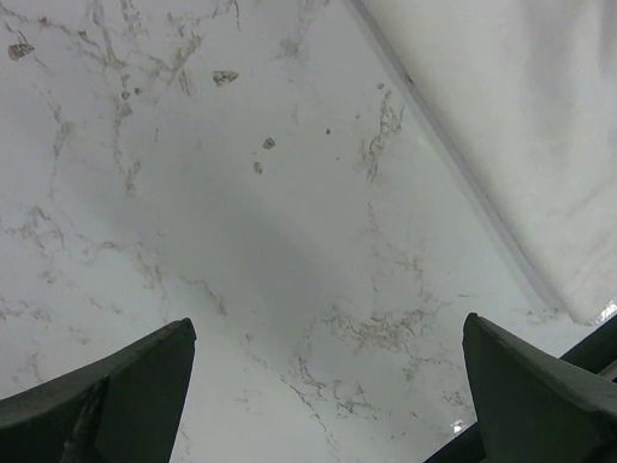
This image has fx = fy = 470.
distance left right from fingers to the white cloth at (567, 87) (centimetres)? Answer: 11.1 centimetres right
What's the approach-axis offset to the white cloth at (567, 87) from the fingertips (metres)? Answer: 0.121 metres
